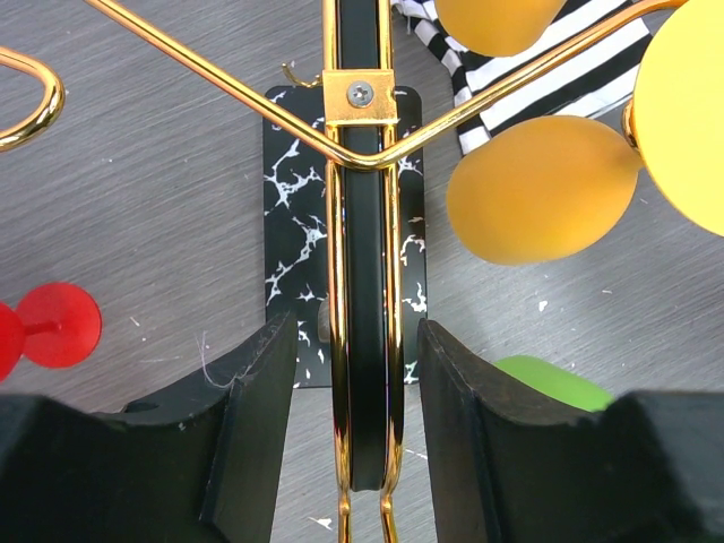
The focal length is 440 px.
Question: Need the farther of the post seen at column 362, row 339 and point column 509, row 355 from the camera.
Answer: Point column 509, row 355 is further away.

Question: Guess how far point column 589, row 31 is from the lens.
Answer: Depth: 13 centimeters.

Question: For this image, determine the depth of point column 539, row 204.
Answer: Roughly 21 centimeters from the viewpoint.

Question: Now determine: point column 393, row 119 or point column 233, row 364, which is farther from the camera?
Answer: Point column 393, row 119 lies farther out.

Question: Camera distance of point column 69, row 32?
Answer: It's 39 centimeters away.

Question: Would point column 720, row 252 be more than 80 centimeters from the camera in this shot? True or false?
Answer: false

